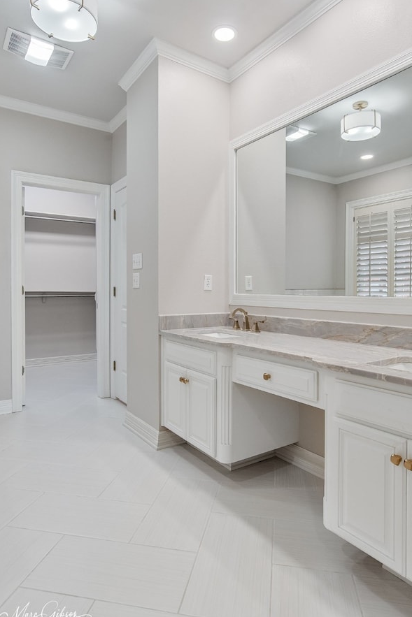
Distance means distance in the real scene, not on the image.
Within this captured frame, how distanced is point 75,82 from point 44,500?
3.03 m

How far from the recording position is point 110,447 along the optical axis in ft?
8.78

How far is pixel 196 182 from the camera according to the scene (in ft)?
9.13

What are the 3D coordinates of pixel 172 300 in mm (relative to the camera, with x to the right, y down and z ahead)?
(-239, -60, 2700)

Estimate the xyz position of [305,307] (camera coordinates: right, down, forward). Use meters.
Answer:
(0.62, 0.00, 2.34)

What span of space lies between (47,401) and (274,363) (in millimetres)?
2843

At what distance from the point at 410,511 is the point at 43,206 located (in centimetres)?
544

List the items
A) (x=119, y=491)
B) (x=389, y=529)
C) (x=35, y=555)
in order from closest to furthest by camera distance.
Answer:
1. (x=389, y=529)
2. (x=35, y=555)
3. (x=119, y=491)

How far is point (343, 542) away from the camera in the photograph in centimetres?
166

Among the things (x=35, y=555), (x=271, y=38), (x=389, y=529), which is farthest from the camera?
(x=271, y=38)

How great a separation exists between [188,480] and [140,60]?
9.43 feet

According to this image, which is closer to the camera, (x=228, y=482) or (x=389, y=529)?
(x=389, y=529)

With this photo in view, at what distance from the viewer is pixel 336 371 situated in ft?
4.67

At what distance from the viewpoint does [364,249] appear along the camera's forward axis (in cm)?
207

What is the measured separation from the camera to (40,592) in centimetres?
138

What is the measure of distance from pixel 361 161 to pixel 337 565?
1947 millimetres

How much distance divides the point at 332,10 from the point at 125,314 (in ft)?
9.02

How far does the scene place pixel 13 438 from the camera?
2828mm

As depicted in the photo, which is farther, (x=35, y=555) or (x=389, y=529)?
(x=35, y=555)

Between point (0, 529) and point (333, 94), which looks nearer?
point (0, 529)

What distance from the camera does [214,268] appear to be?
2896 mm

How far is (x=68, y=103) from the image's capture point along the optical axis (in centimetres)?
340

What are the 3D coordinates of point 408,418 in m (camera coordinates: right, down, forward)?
(0.64, 0.35, 1.19)
